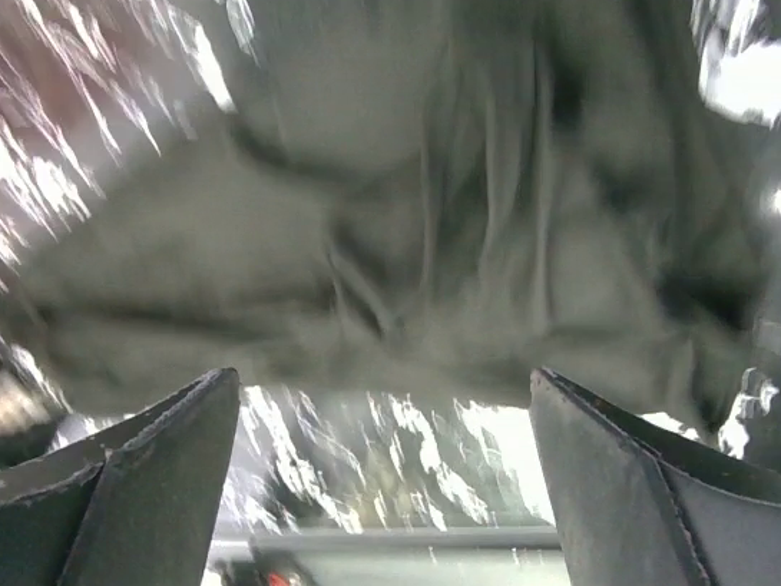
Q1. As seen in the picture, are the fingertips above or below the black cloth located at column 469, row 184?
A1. below

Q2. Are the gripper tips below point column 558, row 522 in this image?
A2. no

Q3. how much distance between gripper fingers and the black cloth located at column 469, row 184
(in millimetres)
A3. 141 millimetres

